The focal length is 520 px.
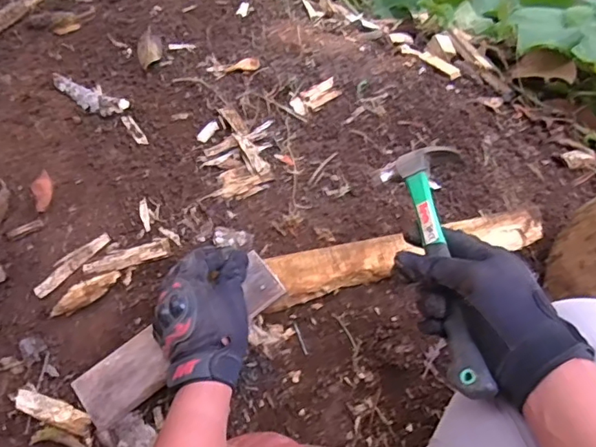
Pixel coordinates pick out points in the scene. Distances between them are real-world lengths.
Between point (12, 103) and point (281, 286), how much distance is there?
48.0cm

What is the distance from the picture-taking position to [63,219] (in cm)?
65.1

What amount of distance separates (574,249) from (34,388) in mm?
628

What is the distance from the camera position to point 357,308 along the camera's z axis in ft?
2.00

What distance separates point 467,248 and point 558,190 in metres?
0.35

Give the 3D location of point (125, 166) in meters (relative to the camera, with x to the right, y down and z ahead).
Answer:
(-0.230, -0.076, 0.686)

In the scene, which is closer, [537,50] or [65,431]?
[65,431]

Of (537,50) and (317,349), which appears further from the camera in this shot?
(537,50)

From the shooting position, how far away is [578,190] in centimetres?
72.9

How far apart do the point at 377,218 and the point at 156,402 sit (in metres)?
0.35

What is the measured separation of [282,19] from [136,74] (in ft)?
1.06

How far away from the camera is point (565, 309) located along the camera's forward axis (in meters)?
0.41

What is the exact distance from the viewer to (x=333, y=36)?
985mm

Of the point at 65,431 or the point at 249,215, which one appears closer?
the point at 65,431

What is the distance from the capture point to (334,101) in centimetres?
79.4

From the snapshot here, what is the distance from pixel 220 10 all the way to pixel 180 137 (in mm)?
338

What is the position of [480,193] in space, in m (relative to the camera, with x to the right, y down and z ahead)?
(0.249, -0.041, 0.702)

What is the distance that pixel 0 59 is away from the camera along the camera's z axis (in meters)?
0.79

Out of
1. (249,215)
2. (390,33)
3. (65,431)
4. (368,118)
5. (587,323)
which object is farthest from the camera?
(390,33)

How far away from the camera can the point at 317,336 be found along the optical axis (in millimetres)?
597

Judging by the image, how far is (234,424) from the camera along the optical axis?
1.859ft

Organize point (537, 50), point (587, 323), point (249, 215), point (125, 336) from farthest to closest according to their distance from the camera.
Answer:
1. point (537, 50)
2. point (249, 215)
3. point (125, 336)
4. point (587, 323)

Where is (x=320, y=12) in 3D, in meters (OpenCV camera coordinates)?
(0.049, -0.451, 1.101)
